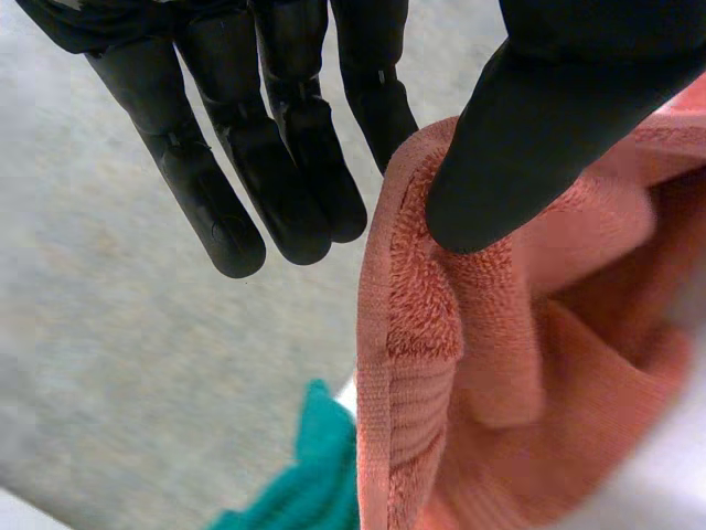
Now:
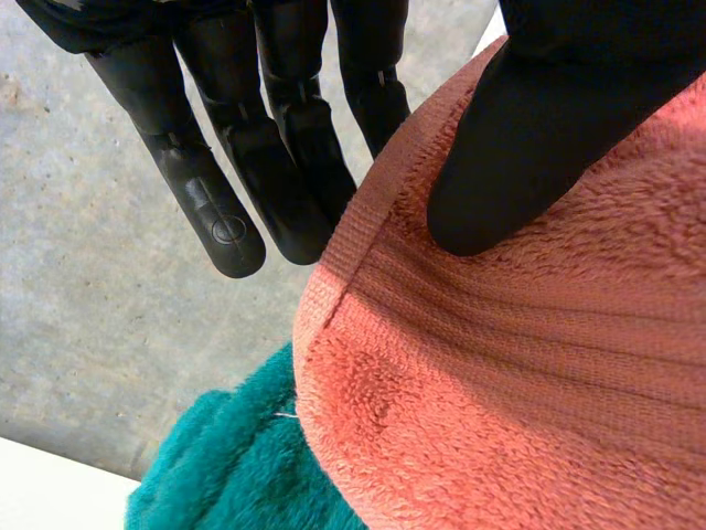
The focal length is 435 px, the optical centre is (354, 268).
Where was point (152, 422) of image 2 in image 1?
[144, 505]
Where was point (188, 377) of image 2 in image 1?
[181, 470]
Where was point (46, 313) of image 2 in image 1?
[86, 404]
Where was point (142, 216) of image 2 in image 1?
[176, 340]
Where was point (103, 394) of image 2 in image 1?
[111, 476]
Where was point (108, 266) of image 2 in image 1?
[141, 374]
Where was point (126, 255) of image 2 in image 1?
[157, 367]
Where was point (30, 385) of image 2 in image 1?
[57, 461]
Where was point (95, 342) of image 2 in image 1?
[116, 432]
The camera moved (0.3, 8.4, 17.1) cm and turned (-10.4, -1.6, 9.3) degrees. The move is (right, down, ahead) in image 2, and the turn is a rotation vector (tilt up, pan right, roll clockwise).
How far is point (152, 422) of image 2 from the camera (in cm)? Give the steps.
Same point in image 1: (144, 505)
Lens distortion: small
Corrected for the turn = (144, 505) rotated by (10.4, 1.6, -9.3) degrees = (206, 435)
Disparity in x = 206 − 152 = 54 px
Pixels from centre = 206 − 354 = -148 px
Depth = (focal length × move right − pixels from centre × move ahead) / disparity = (435 × 0.3 − (-148) × 17.1) / 54 = (130.5 − (-2530.8)) / 54 = 2661.3 / 54 = 49.3 cm
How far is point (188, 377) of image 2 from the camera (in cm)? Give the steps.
Same point in image 1: (181, 470)
Lens distortion: small
Corrected for the turn = (181, 470) rotated by (10.4, 1.6, -9.3) degrees = (232, 401)
Disparity in x = 232 − 188 = 44 px
Pixels from centre = 232 − 354 = -122 px
Depth = (focal length × move right − pixels from centre × move ahead) / disparity = (435 × 0.3 − (-122) × 17.1) / 44 = (130.5 − (-2086.2)) / 44 = 2216.7 / 44 = 50.4 cm
